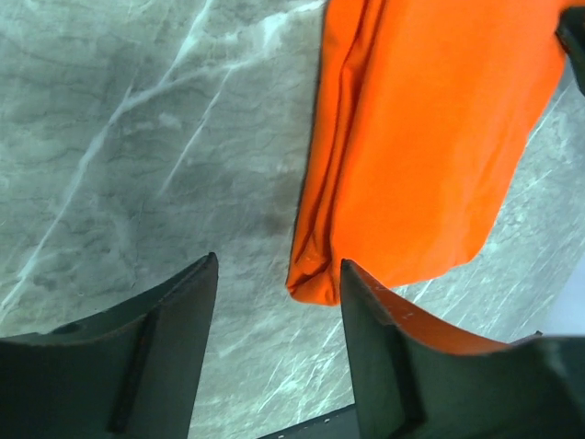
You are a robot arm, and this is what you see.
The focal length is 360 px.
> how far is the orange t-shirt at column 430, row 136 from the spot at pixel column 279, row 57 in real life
~4 inches
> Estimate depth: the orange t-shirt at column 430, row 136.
~7 inches
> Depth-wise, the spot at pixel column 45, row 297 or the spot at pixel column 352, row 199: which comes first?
the spot at pixel column 45, row 297
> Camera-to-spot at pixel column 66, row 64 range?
~5 inches
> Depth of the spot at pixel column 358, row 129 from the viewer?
~6 inches
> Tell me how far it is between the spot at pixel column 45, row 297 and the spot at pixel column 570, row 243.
~26 inches
